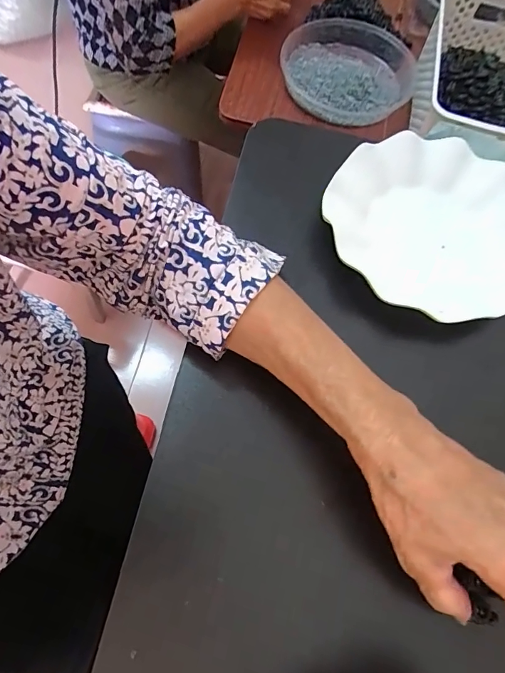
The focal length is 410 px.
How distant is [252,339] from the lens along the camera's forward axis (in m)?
0.28

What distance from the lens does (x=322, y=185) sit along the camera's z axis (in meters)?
0.38

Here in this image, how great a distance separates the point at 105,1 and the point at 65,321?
62.7 cm

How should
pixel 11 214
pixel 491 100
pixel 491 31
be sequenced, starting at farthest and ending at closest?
pixel 491 31, pixel 491 100, pixel 11 214

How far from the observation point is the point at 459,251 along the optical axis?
390 mm

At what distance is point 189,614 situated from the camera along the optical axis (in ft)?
1.02

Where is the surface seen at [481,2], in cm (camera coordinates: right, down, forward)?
(37.7, -55.8, 78.9)

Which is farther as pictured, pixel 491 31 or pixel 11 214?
pixel 491 31

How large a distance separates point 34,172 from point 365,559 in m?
0.34

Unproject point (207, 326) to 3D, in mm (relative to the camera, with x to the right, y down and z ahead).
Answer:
(-33, -5, 281)

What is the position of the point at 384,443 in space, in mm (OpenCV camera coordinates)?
(73, 62, 239)

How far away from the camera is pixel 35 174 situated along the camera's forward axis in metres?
0.21

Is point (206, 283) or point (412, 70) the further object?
point (412, 70)

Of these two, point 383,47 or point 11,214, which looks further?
point 383,47

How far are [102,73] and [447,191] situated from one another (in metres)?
0.89

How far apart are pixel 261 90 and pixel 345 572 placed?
82.0 cm

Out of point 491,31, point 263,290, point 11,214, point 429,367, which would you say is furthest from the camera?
point 491,31

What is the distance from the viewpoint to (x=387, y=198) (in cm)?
40.7

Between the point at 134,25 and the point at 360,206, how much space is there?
63.4 centimetres

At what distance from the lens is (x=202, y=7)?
0.87 meters

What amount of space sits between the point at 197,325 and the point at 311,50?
2.571ft

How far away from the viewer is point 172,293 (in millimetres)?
287

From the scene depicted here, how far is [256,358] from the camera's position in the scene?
0.29 metres
